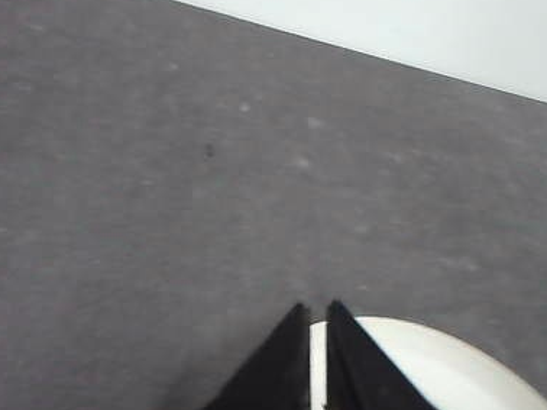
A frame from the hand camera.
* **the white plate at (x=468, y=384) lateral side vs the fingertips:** right
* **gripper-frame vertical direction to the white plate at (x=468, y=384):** down
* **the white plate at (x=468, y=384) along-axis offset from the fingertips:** 7.8 in
